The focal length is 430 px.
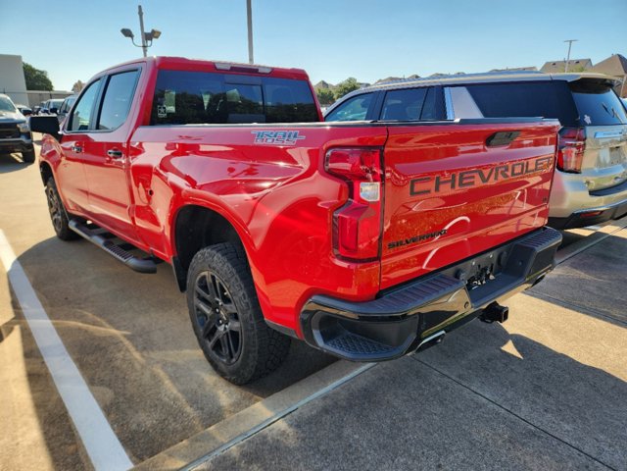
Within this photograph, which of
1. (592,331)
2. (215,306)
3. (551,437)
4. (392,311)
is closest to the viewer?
(392,311)

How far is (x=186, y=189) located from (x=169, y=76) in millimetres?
1267

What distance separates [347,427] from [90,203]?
11.0 ft

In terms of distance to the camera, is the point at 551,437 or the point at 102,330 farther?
the point at 102,330

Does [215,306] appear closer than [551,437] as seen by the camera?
No

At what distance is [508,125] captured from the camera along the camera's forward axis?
2314 millimetres

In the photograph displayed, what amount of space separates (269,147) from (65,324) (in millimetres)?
2494

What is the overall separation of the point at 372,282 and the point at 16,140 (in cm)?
1355

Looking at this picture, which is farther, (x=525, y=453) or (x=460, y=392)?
(x=460, y=392)

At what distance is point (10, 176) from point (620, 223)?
12.7 metres

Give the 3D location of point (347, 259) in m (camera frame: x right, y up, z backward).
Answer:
(0.14, -0.10, -1.78)

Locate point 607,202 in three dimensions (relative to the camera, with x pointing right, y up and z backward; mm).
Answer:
(3080, 343, -4500)

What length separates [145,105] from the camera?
3.22 m

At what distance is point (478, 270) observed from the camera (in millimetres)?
2412

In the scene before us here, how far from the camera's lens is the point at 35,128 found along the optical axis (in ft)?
14.4

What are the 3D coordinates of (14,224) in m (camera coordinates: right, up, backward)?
(-4.36, 0.16, -6.26)

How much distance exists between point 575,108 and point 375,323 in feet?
12.6

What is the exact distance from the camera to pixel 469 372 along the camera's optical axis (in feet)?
8.98

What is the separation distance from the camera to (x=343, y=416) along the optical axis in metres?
2.32

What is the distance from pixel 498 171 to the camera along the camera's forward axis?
2326 mm

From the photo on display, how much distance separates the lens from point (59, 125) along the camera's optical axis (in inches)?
181

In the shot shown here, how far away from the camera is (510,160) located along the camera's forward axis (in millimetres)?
2408

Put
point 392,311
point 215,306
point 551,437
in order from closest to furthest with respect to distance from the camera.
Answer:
1. point 392,311
2. point 551,437
3. point 215,306
